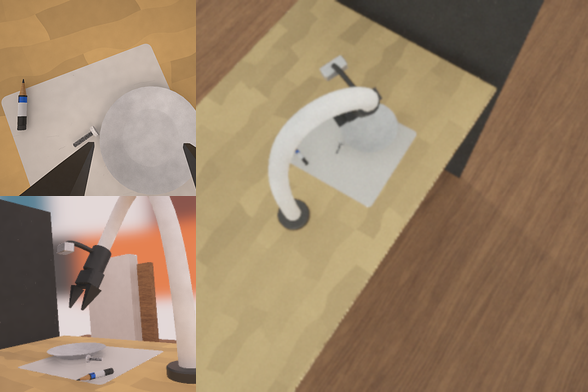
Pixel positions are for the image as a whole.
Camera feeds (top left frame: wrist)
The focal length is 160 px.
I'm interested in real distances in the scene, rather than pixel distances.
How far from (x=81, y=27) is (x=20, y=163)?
26.1 cm

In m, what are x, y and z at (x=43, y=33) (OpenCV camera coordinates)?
(-0.097, -0.118, 0.319)

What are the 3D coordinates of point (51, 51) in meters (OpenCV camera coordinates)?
(-0.081, -0.084, 0.313)

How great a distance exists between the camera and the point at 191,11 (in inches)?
11.43

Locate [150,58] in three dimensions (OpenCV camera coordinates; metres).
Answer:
(0.098, -0.072, 0.290)

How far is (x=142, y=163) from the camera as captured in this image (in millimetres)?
268

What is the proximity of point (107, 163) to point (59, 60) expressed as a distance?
0.197 meters

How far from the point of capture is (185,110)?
0.257 m

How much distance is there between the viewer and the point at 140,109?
10.93 inches

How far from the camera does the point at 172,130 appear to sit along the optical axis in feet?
0.879

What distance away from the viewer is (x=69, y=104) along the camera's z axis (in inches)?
11.75

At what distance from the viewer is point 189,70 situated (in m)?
0.279

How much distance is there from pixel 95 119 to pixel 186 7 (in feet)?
0.911

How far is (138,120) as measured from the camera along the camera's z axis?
277 mm

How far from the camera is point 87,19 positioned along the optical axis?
312 millimetres

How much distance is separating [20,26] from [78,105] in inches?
7.08
